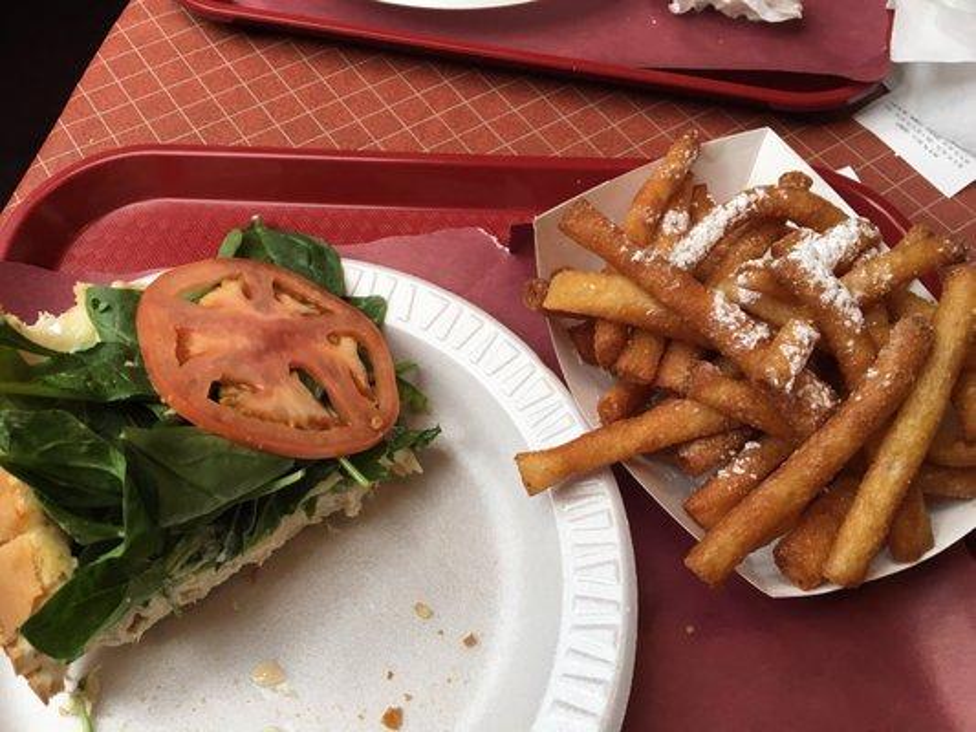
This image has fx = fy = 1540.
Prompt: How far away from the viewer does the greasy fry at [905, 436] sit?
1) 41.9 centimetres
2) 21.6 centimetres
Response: 1

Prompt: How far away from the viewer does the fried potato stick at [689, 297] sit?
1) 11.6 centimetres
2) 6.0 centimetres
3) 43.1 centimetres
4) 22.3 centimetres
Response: 3

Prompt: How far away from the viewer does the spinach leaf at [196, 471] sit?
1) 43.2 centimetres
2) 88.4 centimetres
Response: 1

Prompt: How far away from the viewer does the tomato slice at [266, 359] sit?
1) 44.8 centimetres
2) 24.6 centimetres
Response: 1

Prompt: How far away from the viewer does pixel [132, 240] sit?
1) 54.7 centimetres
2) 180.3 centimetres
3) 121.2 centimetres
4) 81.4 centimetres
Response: 1

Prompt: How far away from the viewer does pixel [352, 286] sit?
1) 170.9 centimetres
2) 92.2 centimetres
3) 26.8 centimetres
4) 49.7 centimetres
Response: 4

